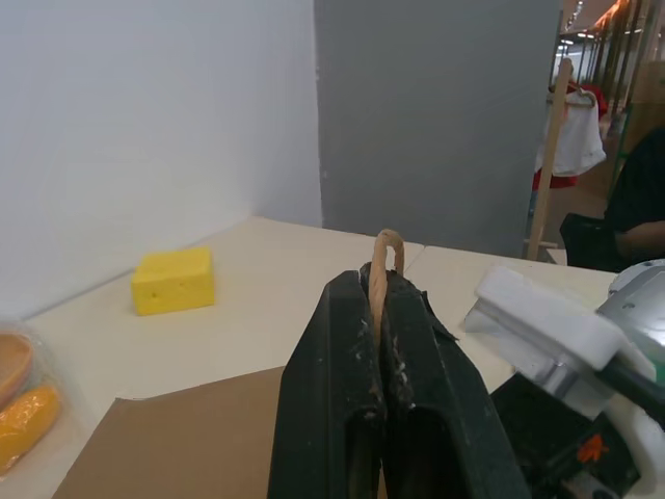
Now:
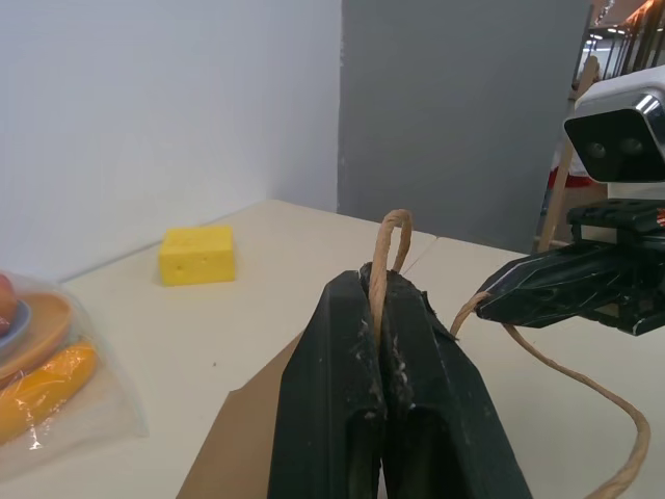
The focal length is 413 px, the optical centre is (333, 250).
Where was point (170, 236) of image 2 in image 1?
[145, 262]
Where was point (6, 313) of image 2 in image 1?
out of view
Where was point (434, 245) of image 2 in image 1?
[423, 254]
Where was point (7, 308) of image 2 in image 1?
out of view
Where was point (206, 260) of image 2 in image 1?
[182, 285]
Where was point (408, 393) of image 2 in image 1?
on the gripper
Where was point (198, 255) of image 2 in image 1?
[174, 280]
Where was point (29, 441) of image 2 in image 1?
out of view
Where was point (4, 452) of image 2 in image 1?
out of view
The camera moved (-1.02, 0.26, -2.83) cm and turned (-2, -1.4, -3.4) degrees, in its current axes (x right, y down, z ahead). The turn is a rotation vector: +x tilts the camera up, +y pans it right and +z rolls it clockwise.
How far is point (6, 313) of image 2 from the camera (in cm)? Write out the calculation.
Same point in image 1: out of view, so can't triangulate
Estimated depth ~ 40.9 cm
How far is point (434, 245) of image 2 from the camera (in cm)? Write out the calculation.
Same point in image 1: (423, 254)
Lens distortion: small
Without the rotation = (423, 254) rotated by (2, 1.4, 3.4) degrees = (434, 245)
Shift in x = 434 - 434 = 0 px, too small to triangulate
Estimated depth ~ 72.1 cm
